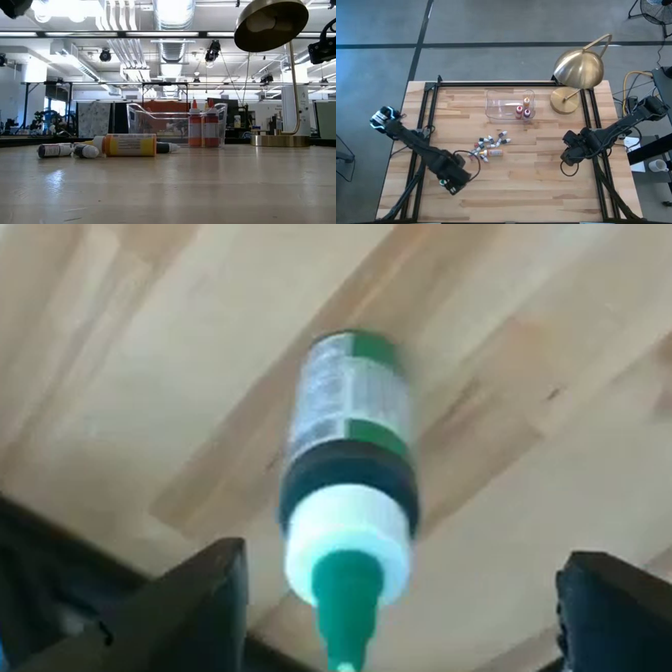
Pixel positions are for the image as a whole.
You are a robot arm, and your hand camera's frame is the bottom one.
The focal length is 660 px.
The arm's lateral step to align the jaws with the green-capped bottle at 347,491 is 0.01 m to the left.
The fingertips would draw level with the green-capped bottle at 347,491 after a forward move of 0.05 m.
